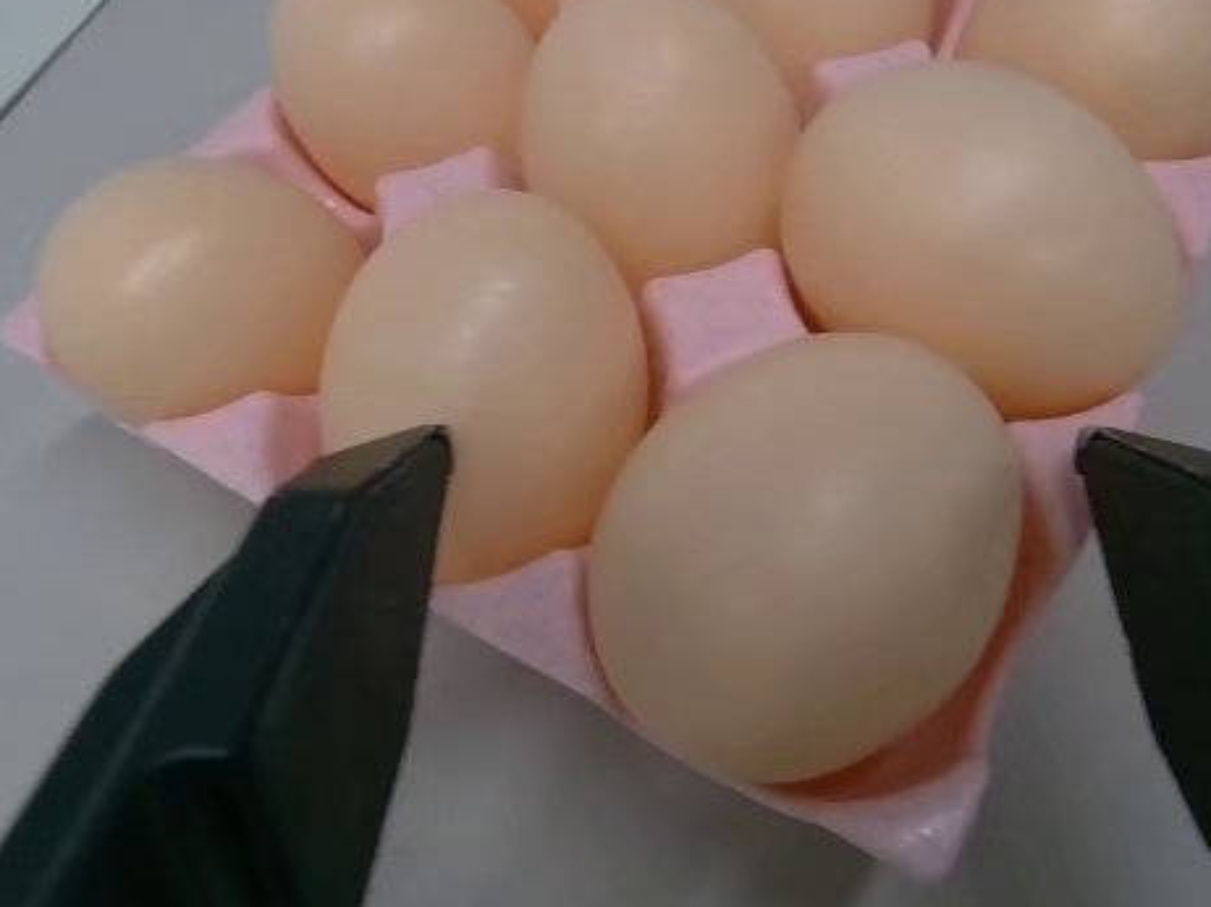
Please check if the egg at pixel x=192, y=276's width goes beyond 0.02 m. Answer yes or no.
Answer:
yes
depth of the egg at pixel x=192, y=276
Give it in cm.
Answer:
around 12.1 cm
